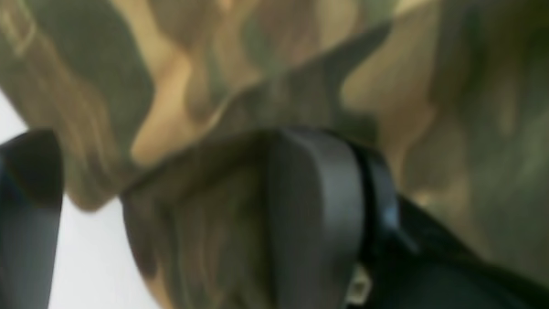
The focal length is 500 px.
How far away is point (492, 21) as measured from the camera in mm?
119

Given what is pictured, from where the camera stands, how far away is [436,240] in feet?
0.26

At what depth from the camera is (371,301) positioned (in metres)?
0.09

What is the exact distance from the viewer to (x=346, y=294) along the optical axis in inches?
3.34

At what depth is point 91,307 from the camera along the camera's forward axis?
0.505 feet

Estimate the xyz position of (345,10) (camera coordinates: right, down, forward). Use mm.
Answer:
(14, -30, 112)

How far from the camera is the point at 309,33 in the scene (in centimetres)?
11.1

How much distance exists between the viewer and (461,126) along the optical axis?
119mm

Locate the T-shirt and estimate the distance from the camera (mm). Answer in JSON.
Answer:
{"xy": [407, 40], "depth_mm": 117}

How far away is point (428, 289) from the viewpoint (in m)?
0.08
